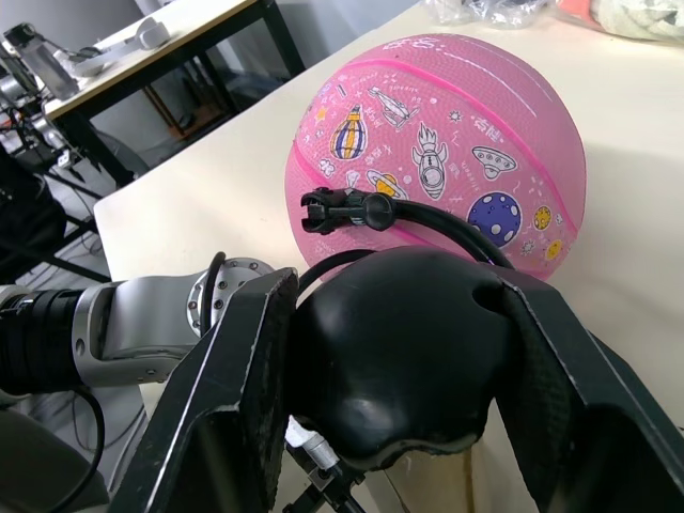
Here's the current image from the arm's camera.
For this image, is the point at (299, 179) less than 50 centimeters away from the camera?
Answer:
Yes.
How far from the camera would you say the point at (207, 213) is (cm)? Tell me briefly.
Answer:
The point at (207, 213) appears at a camera distance of 53.9 centimeters.
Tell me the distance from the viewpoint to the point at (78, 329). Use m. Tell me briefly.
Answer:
The distance from the camera to the point at (78, 329) is 0.234 meters.
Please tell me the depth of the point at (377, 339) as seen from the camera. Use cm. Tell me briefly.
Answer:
The estimated depth of the point at (377, 339) from the camera is 7.0 centimeters.
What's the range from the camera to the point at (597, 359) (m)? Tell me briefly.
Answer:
The point at (597, 359) has a depth from the camera of 0.062 meters.
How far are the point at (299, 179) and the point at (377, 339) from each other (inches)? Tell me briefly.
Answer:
The distance of the point at (299, 179) from the point at (377, 339) is about 6.7 inches.
